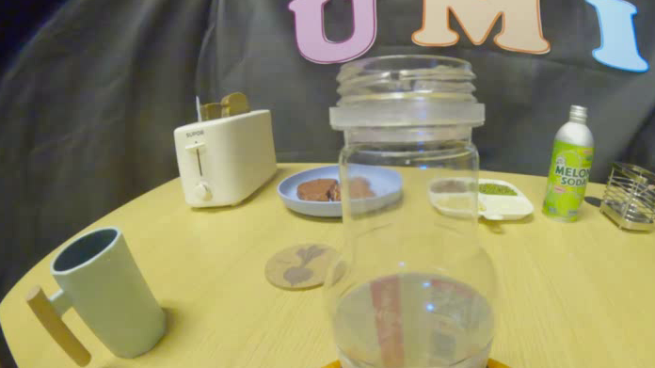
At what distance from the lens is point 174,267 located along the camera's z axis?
0.35 m

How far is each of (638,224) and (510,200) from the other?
0.713 feet

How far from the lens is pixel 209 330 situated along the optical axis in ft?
0.74

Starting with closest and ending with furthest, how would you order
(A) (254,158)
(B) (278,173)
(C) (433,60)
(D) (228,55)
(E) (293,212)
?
1. (C) (433,60)
2. (E) (293,212)
3. (A) (254,158)
4. (B) (278,173)
5. (D) (228,55)

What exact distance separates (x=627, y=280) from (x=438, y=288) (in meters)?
0.32

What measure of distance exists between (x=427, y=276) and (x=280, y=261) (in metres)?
0.28

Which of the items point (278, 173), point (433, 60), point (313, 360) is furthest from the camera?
point (278, 173)

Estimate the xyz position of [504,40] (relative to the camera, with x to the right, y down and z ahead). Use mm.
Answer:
(372, -421, 576)

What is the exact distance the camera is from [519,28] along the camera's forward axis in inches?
21.44

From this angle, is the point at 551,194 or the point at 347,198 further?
the point at 551,194

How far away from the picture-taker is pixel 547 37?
1.705 feet

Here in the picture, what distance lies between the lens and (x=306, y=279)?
0.29 m

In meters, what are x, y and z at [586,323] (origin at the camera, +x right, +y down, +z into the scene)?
(0.212, 0.128, 0.163)

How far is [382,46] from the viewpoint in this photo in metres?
0.72

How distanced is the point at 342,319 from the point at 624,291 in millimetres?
315

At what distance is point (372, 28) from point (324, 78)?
0.20 m

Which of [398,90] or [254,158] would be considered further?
[254,158]

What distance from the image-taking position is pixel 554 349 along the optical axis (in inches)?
5.81

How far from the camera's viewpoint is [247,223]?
0.45 metres

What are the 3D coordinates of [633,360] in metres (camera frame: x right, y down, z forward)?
(0.224, 0.145, 0.104)

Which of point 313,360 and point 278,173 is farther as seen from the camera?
point 278,173

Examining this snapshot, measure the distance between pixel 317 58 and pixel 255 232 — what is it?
2.033ft

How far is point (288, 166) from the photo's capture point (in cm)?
78.3
